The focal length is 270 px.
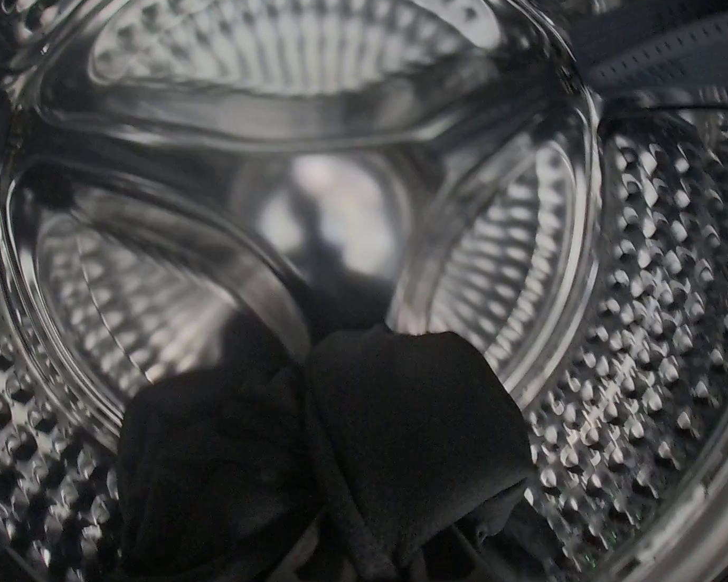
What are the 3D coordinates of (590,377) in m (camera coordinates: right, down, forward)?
(0.217, 0.075, 0.204)

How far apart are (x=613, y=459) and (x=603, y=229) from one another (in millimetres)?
214

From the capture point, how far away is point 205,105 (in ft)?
0.394

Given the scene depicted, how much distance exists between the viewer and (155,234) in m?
0.133

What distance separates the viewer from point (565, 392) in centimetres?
22.0

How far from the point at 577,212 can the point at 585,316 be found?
0.106m

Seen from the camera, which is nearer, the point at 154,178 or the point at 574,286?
the point at 154,178

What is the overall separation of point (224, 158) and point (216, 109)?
27 mm

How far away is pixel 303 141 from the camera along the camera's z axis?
0.453 ft

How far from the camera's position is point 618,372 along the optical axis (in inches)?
7.13

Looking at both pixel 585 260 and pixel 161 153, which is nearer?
pixel 161 153

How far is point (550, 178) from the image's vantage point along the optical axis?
21.9 centimetres

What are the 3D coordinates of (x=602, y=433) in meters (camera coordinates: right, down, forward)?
(0.209, 0.117, 0.168)

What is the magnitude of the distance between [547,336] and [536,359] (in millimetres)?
27

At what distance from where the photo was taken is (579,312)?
237 mm

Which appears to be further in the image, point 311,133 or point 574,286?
point 574,286

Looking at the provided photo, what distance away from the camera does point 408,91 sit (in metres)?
0.146

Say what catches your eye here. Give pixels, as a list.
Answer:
- dark garment (407, 436)
- drum (703, 276)
